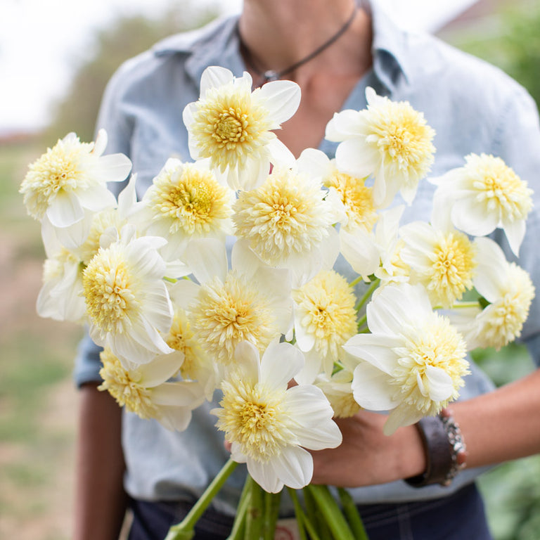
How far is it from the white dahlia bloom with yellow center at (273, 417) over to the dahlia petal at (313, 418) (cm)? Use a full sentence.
The white dahlia bloom with yellow center at (273, 417) and the dahlia petal at (313, 418) are 3.0 cm apart.
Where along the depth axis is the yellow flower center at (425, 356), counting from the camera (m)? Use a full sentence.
The camera is separated from the yellow flower center at (425, 356) by 0.651 m.
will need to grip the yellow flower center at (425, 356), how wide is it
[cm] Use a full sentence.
Edge to edge, the yellow flower center at (425, 356) spans 6.7 cm.
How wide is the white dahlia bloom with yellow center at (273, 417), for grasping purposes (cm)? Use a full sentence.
To grasp the white dahlia bloom with yellow center at (273, 417), the gripper must open about 11.4 cm.
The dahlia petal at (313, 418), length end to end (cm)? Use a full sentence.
Tip to tip, the dahlia petal at (313, 418) measures about 5.1 cm.
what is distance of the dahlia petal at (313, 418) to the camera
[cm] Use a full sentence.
The dahlia petal at (313, 418) appears at a camera distance of 66.5 cm.
